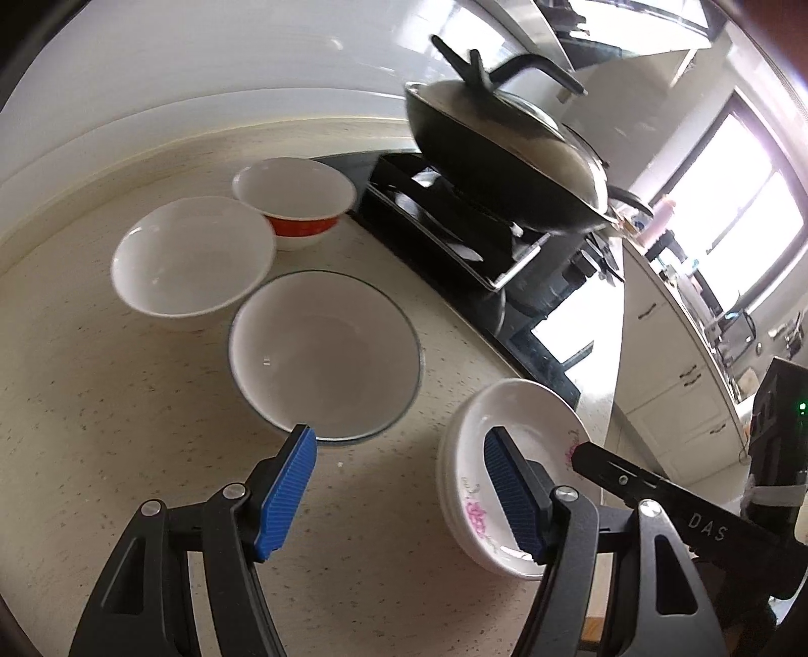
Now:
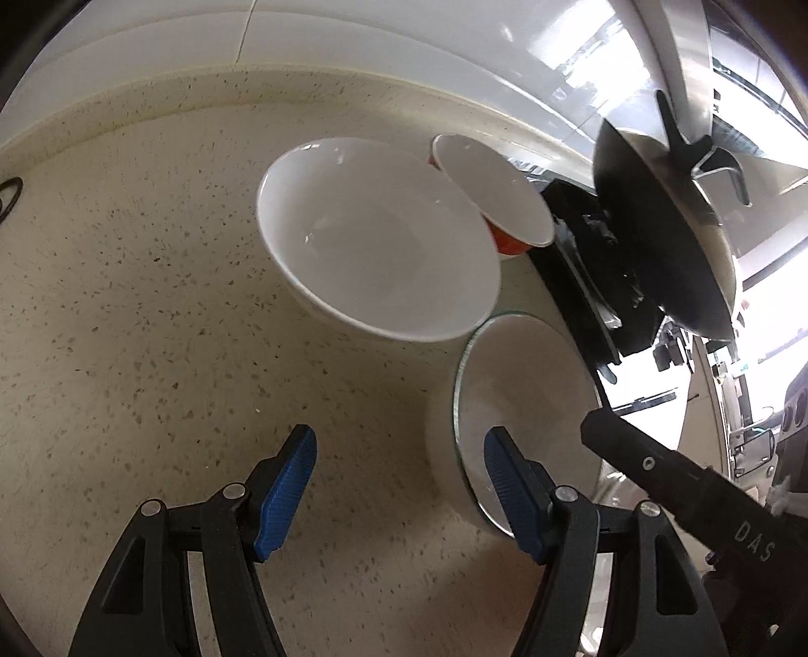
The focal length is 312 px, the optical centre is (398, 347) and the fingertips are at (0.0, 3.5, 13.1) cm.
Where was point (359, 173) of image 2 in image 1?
[178, 228]
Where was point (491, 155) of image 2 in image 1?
[292, 161]
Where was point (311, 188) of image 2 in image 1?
[146, 255]
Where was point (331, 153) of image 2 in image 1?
[149, 227]
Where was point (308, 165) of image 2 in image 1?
[139, 242]
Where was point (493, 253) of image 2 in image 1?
[270, 236]
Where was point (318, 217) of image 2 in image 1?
[157, 270]
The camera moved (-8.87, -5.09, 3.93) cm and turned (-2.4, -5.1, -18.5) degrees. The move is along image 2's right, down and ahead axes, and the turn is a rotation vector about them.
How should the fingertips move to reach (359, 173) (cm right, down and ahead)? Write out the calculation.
In image 1: (178, 228)
Lens distortion: too large to triangulate
Depth ~ 14.1 cm
Right of the camera ~ -2.0 cm
Down from the camera ~ -8.9 cm
From the fingertips = (right, down, depth) - fingertips = (-2.0, -8.9, 14.1) - (0.0, 3.5, 13.1) = (-2.0, -12.4, 1.0) cm
Is that point where the fingertips would close? no
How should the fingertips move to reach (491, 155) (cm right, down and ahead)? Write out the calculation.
In image 1: (292, 161)
Lens distortion: too large to triangulate
Depth ~ 20.6 cm
Right of the camera ~ 7.4 cm
Down from the camera ~ -15.2 cm
From the fingertips = (right, down, depth) - fingertips = (7.4, -15.2, 20.6) - (0.0, 3.5, 13.1) = (7.4, -18.7, 7.5) cm
Is that point where the fingertips would close? no
